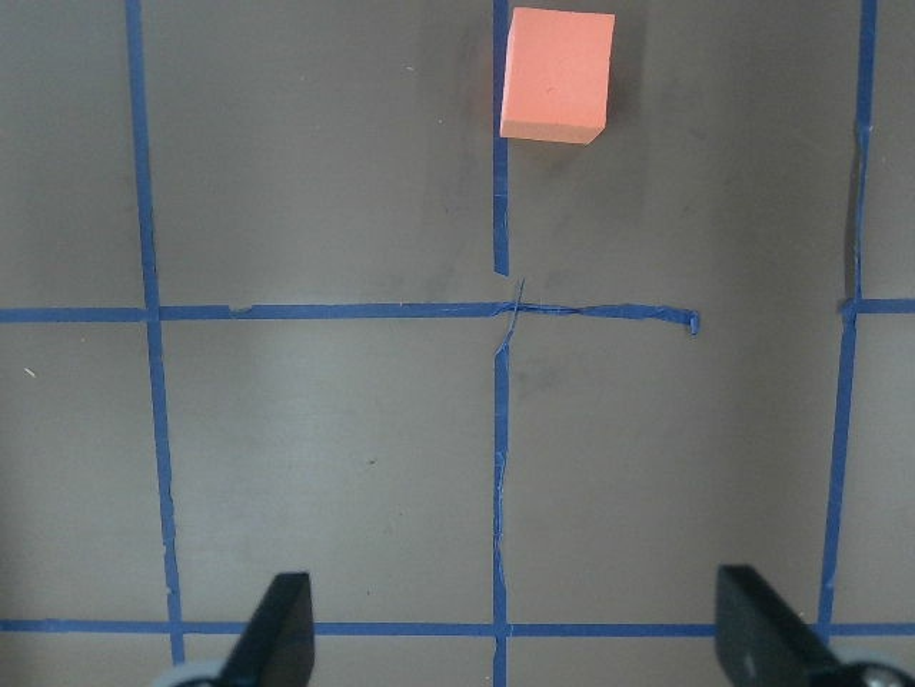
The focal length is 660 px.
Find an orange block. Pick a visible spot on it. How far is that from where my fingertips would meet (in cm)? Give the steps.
Where the fingertips would meet: pixel (509, 585), depth ≈ 16.0 cm
Orange block: pixel (558, 60), depth ≈ 38.0 cm
Ahead = object depth - fingertip depth = 38.0 - 16.0 = 22.0 cm
Right of the fingertips ≈ 4.5 cm
Down from the fingertips ≈ -22.2 cm
Straight-line distance = √(ahead² + right² + down²) = √(22.0² + 4.5² + (-22.2)²) = 31.6 cm
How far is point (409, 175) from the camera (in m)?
0.449
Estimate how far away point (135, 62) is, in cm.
44.3
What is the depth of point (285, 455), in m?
0.481
